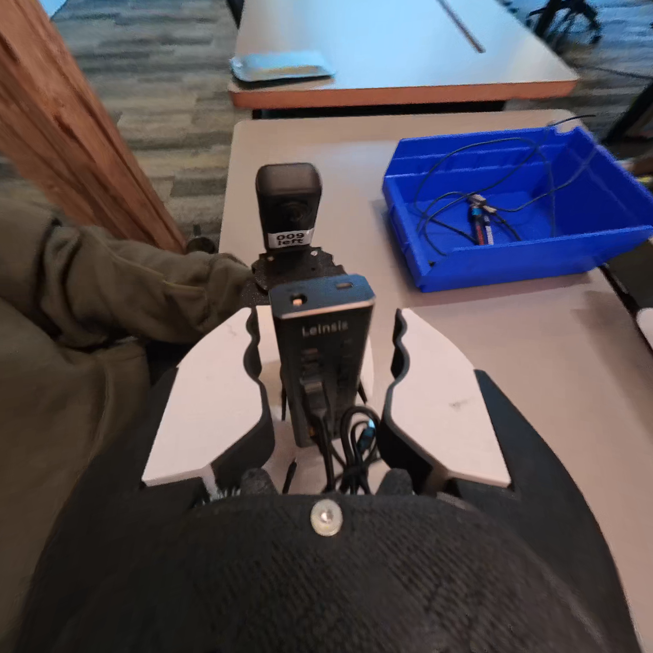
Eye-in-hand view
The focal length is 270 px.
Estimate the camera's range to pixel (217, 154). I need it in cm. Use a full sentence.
Pixel (217, 154) appears at a camera distance of 172.4 cm.
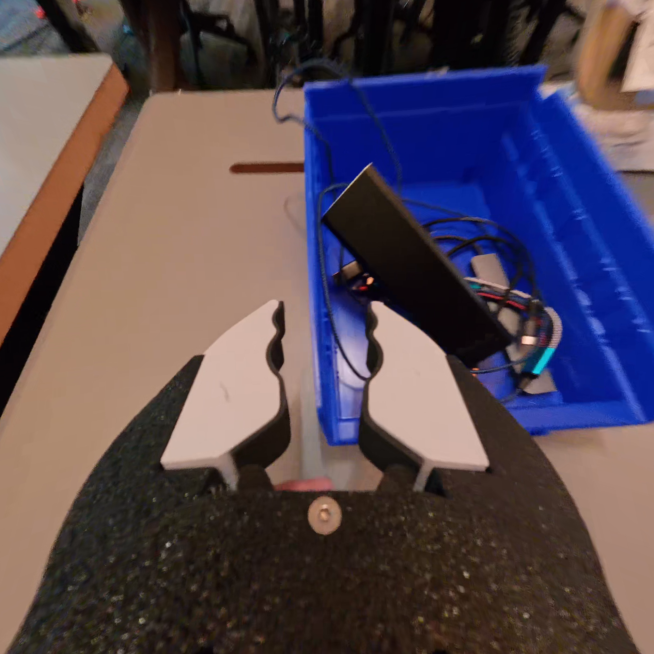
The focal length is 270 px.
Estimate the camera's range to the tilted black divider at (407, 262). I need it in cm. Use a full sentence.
The tilted black divider at (407, 262) appears at a camera distance of 20.1 cm.
